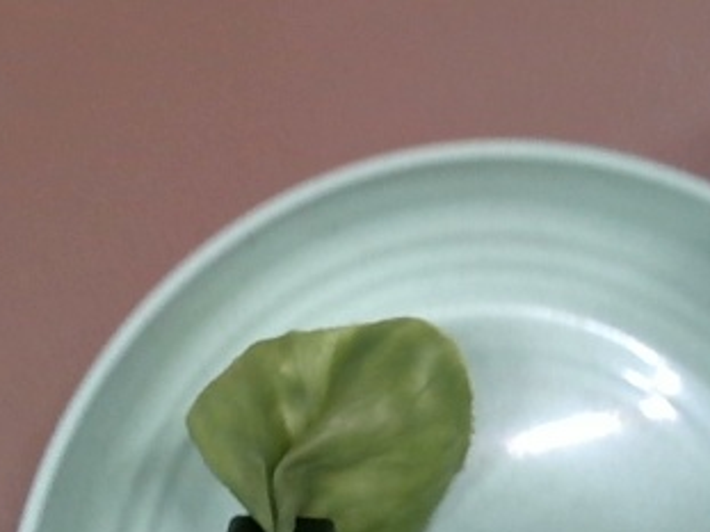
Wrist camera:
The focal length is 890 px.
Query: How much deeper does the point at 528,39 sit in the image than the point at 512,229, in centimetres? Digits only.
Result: 3.2
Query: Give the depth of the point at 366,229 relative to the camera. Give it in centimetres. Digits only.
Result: 19.0
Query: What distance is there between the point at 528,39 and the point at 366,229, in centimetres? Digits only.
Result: 7.4
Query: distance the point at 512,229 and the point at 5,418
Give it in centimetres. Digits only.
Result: 11.9
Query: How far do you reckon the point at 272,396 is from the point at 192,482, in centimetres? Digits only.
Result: 3.4
